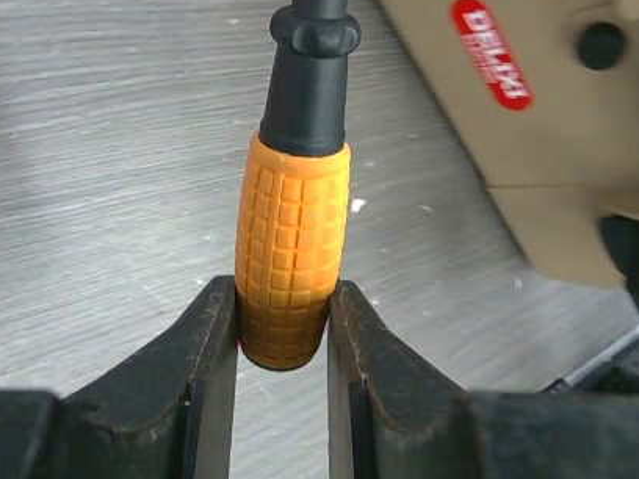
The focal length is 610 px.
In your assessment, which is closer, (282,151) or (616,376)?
(282,151)

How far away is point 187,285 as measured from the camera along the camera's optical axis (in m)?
0.305

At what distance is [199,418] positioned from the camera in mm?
82

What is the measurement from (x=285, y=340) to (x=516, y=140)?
300 mm

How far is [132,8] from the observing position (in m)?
0.280

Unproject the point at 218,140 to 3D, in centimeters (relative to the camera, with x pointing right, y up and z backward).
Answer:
(-5.2, 5.1, -31.3)

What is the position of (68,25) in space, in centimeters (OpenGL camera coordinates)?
(-11.1, 9.5, -26.1)

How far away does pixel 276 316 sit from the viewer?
129mm

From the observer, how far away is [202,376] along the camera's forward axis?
8.7cm

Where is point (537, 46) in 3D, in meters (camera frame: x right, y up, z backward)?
(0.114, 0.101, -0.323)

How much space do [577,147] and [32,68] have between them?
0.293 meters

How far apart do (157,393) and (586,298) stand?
552 mm

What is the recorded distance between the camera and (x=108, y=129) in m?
0.276

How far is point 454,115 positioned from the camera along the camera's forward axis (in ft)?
1.338

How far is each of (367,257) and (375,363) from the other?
0.294 metres

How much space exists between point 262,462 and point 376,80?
0.237m

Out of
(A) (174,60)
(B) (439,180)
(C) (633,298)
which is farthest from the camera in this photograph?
(B) (439,180)

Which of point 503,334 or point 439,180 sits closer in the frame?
point 439,180

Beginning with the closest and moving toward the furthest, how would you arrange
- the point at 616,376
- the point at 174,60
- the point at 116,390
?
the point at 116,390 < the point at 174,60 < the point at 616,376

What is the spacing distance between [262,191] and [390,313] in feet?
0.969

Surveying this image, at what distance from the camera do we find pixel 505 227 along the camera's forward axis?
478mm

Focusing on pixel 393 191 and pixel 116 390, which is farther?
pixel 393 191

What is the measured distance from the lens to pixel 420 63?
15.42 inches
